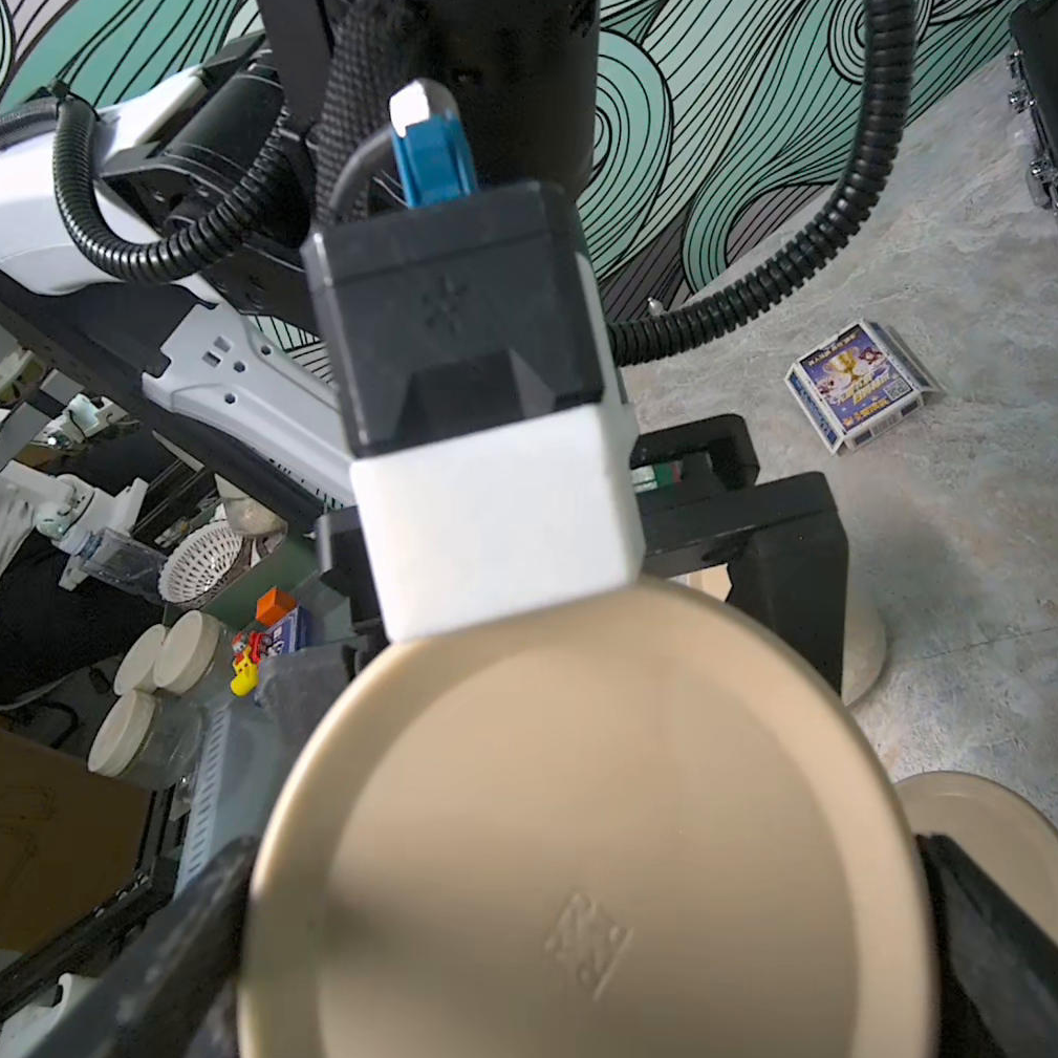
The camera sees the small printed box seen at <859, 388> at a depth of 54.2 centimeters.
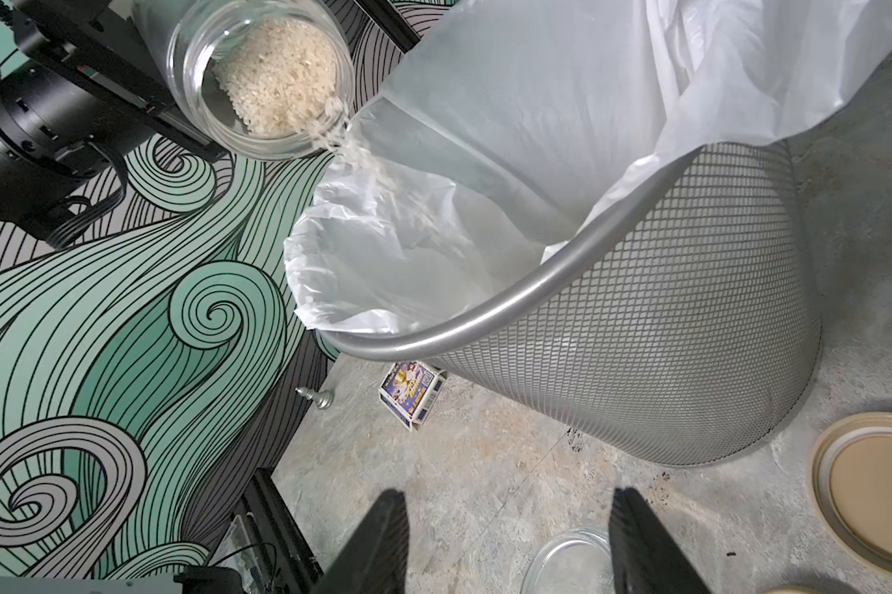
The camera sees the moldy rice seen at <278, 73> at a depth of 21.6 centimeters.
